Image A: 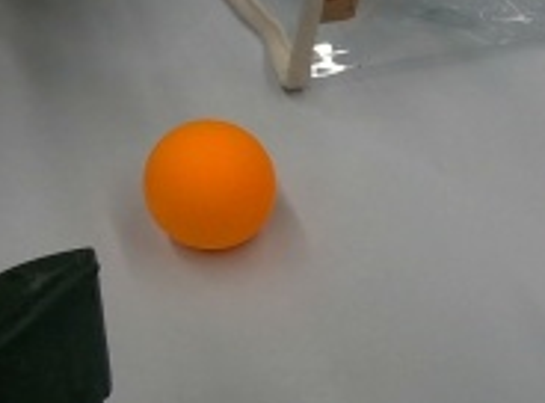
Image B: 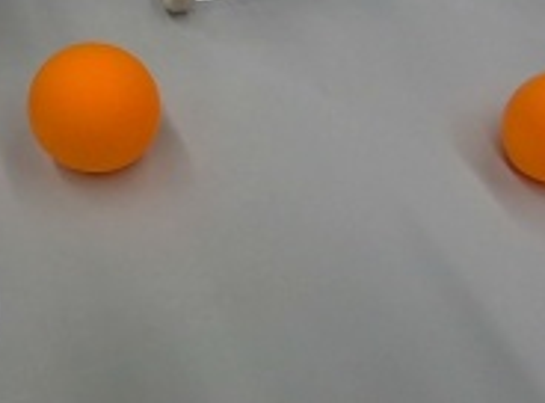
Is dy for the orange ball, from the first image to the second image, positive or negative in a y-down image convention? negative
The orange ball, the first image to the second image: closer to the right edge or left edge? left edge
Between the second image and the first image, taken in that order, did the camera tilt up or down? up
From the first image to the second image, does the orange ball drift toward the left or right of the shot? left
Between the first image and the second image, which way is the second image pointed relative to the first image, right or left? right
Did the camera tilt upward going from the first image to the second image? no
